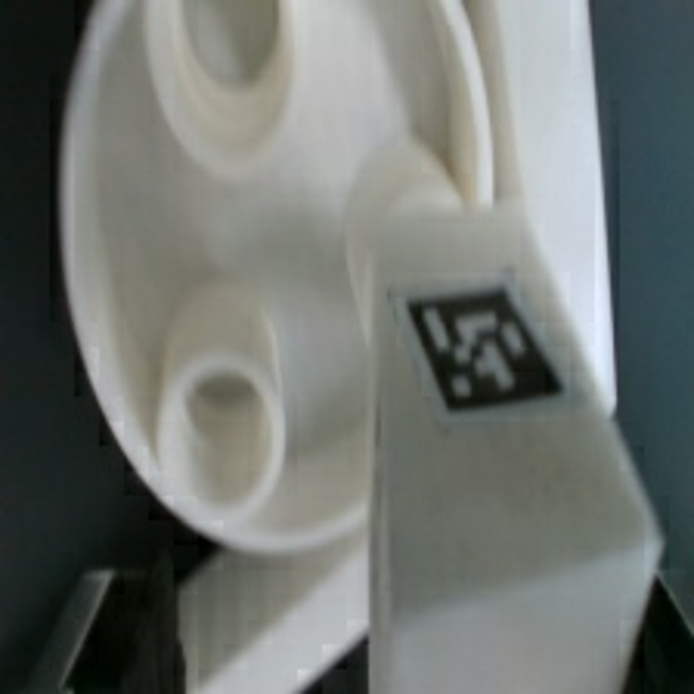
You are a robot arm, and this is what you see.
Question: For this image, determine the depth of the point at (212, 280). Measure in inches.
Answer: 5.4 in.

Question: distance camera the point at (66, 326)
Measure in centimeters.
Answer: 14.3 cm.

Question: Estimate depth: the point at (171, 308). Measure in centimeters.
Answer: 13.8 cm.

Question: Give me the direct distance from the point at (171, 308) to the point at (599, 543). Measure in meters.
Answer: 0.113 m.

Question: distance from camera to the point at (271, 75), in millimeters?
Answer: 123 mm.

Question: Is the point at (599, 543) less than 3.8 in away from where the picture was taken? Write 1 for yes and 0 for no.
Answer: 1

